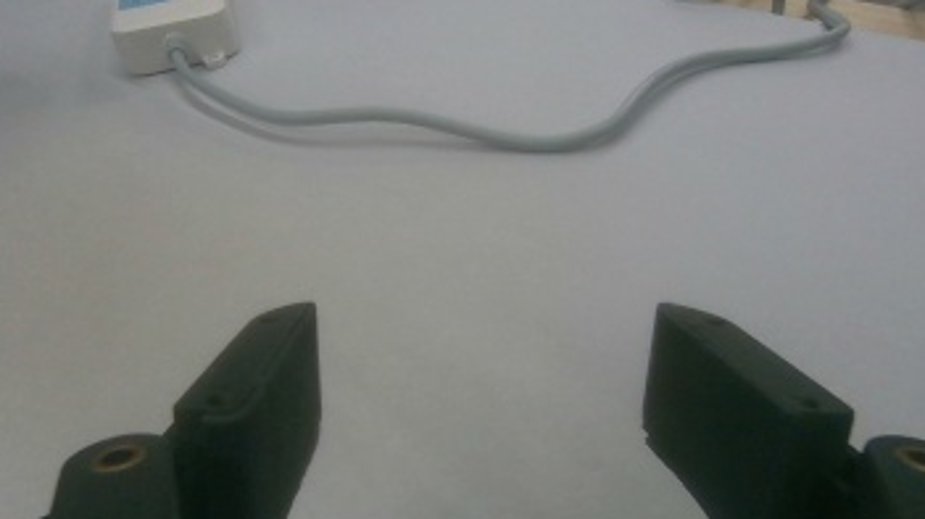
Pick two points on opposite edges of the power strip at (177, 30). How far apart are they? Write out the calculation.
Actual span ~ 7.2 cm
Opposite edges: (112, 30), (235, 30)
Span in the image = 235 - 112 = 123 px
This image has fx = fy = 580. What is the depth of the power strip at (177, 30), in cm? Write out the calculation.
Distance from the camera = focal length * actual span / span in the image = 580 * 7.2 / 123 = 34.0 cm
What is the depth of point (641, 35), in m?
0.34
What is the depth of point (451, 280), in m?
0.23
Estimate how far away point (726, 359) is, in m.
0.08
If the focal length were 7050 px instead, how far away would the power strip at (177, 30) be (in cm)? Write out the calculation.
Distance from the camera = focal length * actual span / span in the image = 7050 * 7.2 / 123 = 412.7 cm
